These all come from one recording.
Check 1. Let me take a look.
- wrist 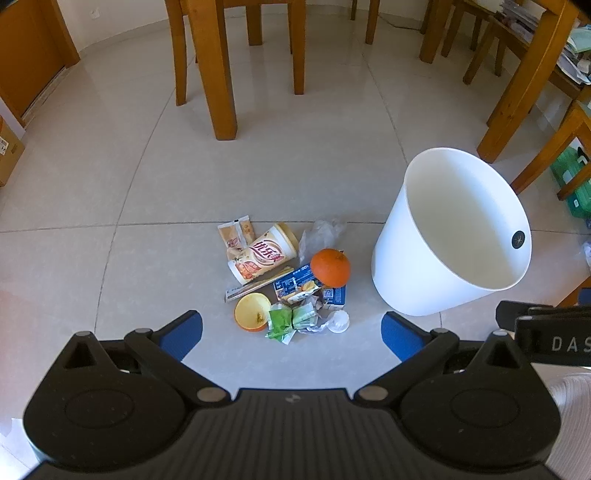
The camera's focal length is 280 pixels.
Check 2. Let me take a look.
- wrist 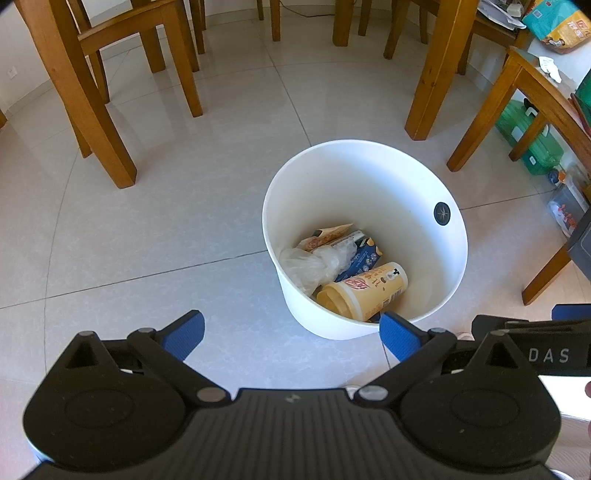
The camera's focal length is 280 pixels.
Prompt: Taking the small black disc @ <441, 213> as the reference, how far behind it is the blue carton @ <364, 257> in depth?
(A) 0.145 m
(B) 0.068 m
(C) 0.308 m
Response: A

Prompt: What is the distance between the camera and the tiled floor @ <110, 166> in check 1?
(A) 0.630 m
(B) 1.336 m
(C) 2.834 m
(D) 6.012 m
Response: A

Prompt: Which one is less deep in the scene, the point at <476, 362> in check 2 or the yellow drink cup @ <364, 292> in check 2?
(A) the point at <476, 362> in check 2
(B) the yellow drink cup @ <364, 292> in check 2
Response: A

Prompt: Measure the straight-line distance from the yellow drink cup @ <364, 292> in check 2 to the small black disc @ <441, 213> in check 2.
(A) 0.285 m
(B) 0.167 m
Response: B

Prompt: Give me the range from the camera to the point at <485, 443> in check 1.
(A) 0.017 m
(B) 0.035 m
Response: B

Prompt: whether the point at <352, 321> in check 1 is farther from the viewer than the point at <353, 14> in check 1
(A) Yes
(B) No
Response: B

